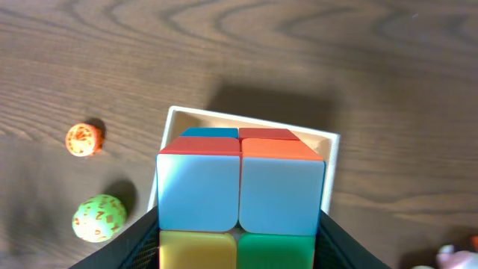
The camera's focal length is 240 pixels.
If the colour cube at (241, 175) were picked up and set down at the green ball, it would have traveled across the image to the left.
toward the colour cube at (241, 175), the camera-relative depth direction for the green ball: closer
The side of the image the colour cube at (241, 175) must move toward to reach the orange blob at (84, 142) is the left.
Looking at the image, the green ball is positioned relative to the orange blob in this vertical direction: down.
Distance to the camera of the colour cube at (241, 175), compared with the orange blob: closer.
